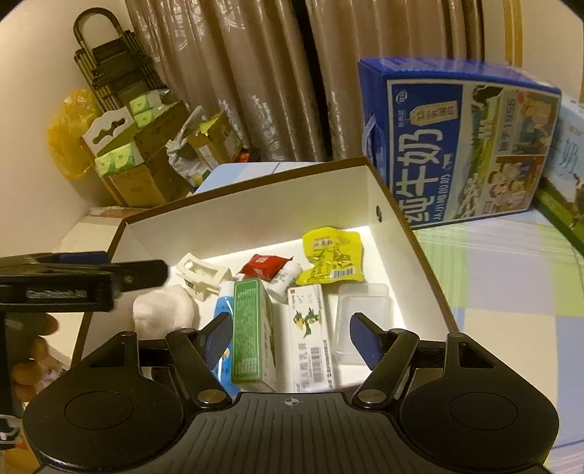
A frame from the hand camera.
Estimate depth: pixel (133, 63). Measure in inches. Measured from the camera, pixel (133, 63) is 48.1 in away.
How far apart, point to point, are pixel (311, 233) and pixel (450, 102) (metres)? The estimated distance from pixel (450, 102) to pixel (311, 233) is 0.248 m.
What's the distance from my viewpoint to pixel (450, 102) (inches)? The distance from the camera to pixel (450, 102) is 8.6 in.
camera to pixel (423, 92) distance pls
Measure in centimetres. From the viewpoint of this photo, pixel (423, 92) is 21.4 cm away.
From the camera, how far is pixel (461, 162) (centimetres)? The camera is separated from pixel (461, 162) by 27.5 cm.
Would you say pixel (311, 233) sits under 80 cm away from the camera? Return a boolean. true
